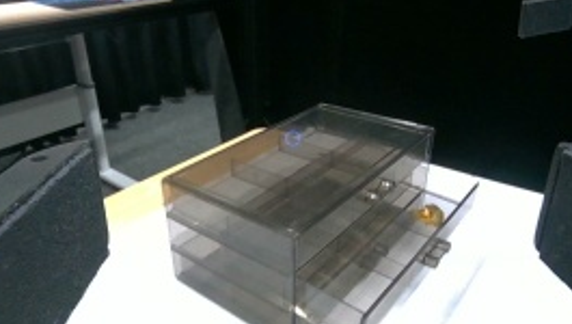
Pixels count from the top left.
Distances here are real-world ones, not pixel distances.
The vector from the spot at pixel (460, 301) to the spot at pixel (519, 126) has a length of 0.939 meters.
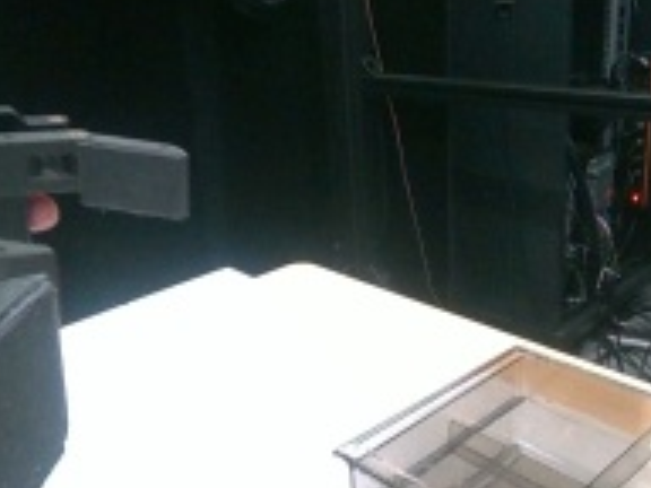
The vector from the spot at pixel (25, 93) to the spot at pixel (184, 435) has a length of 0.818 meters.
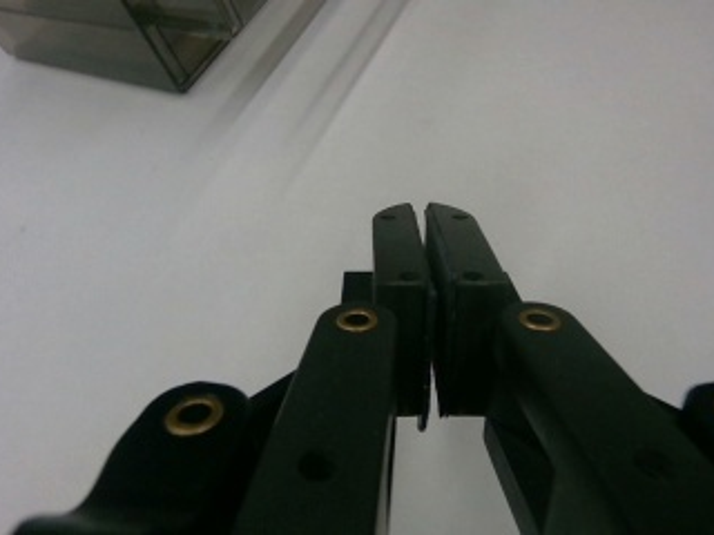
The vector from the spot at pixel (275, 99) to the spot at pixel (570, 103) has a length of 0.128 meters.
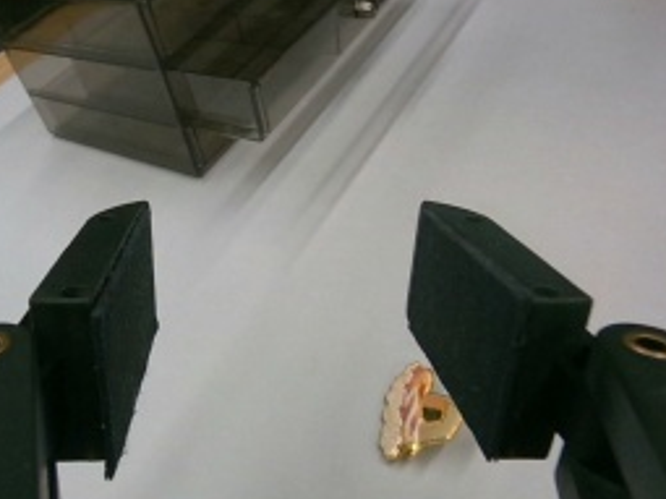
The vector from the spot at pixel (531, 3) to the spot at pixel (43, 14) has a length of 0.307 meters.
